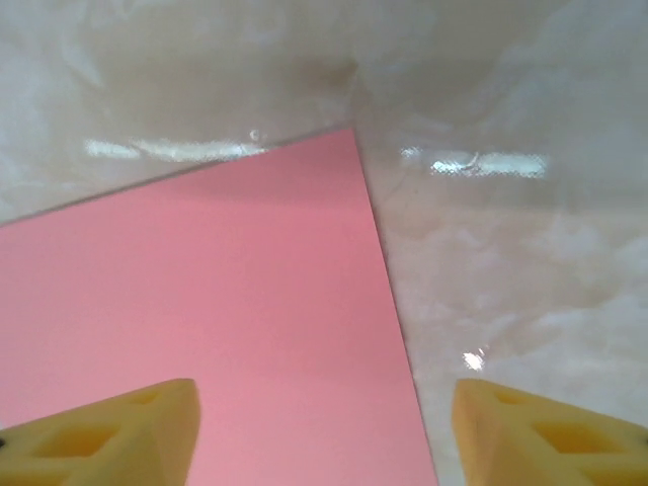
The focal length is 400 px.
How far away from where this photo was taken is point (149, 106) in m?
0.131

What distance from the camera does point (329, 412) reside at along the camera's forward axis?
0.164m

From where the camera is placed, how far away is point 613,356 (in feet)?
0.483

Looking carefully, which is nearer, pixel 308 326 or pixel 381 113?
pixel 381 113

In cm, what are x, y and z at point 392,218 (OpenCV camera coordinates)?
(2.3, -1.0, 13.7)

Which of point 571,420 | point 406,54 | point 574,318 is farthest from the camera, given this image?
point 574,318

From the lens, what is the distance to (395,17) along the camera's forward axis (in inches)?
4.65

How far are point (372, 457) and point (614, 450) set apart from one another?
12.5 cm

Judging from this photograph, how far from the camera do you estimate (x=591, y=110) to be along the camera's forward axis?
122 millimetres

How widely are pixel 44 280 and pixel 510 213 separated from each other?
176 millimetres

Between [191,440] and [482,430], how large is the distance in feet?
0.208

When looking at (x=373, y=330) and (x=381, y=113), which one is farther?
(x=373, y=330)

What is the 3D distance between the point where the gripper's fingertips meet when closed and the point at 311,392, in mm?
73

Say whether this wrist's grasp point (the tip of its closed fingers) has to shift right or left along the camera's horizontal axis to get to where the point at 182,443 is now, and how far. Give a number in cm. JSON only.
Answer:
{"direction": "left", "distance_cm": 3.1}

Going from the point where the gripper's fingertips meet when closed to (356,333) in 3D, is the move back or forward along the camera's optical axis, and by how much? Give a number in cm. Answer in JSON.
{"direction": "forward", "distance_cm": 5.9}

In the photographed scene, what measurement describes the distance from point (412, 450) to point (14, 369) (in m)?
0.174

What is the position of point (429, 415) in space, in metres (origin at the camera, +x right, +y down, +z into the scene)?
(0.043, 0.068, 0.161)

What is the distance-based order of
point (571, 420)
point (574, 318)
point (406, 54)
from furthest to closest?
point (574, 318) → point (406, 54) → point (571, 420)

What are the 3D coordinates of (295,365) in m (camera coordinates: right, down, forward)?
(-0.012, 0.047, 0.158)

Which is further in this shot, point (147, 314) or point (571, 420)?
point (147, 314)

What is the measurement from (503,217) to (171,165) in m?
0.115

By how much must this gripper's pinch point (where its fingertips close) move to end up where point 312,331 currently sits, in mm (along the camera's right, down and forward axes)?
(-5, -3, 60)

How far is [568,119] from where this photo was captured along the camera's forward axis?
12.3 centimetres

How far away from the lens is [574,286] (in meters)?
0.140

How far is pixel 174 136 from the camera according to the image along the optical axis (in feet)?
0.439

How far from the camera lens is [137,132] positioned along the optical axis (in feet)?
0.441
